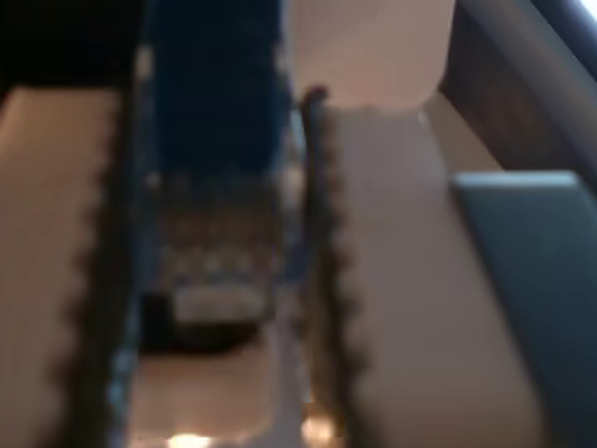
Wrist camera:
1. Order pixel <380, 423> and pixel <119, 184> by distance to the camera: which is closest?
pixel <380, 423>
2. I need the actual distance from pixel <31, 440> to pixel <376, 384>, not the on-screen one. Report lengths in cm. A rough figure will do. Digits only.
2
3. Which is closer: pixel <302, 186>, pixel <31, 440>?
pixel <31, 440>
4. How far is pixel <367, 378> from where the picture was taken (cm)? A rough figure will do. Digits only.
8
5. distance from pixel <119, 184> to pixel <367, 378> (cm)? A rough figure will do. Digits only.
4
6. distance from camera to pixel <376, 384> (cm)? A rough figure will do. Digits only.
8
